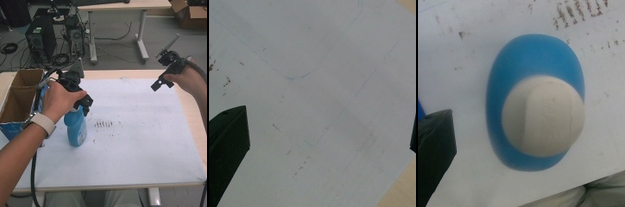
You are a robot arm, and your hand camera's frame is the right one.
Query: What's nearer the camera in this picture, the point at (x=568, y=177) or the upright blue bottle near (x=534, y=102)? Answer in a sentence.
Result: It's the upright blue bottle near (x=534, y=102).
Query: Could you tell me how far apart the point at (x=503, y=119) and the upright blue bottle near (x=534, y=102) really are? Tell me briefly.
Result: Straight line: 18 mm.
Query: Please report the distance between the lens and the point at (x=430, y=204). Tell me briefly.
Result: Somewhere near 295 mm.
Query: Camera distance of the point at (x=503, y=119)? Tell me briefly.
Result: 79 mm from the camera.
Query: How far back from the lens is the point at (x=418, y=64)? Tell me briefly.
Result: Approximately 251 mm.
Query: Report the point-to-point distance between the point at (x=432, y=99) and the point at (x=420, y=42). Answer in a sentence.
Result: They're about 71 mm apart.
Query: Tell me how far into the scene the point at (x=535, y=144) sits, measured from the camera. Tell me briefly.
Result: 75 mm from the camera.
Query: From where this photo was taken, how far away is the point at (x=420, y=42)? Tell me briefly.
Result: Maybe 246 mm.
